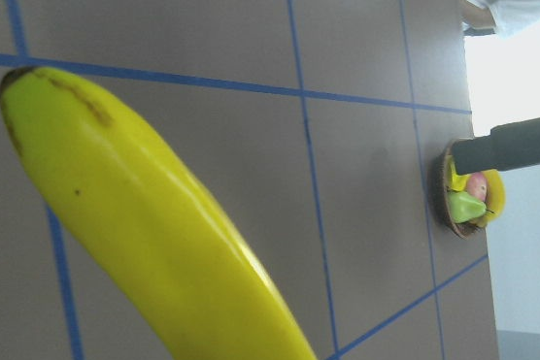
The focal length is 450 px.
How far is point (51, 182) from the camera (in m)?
0.112
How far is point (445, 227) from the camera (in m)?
1.055
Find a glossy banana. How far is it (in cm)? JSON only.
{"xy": [118, 187], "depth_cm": 10.9}
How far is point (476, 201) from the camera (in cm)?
95.9
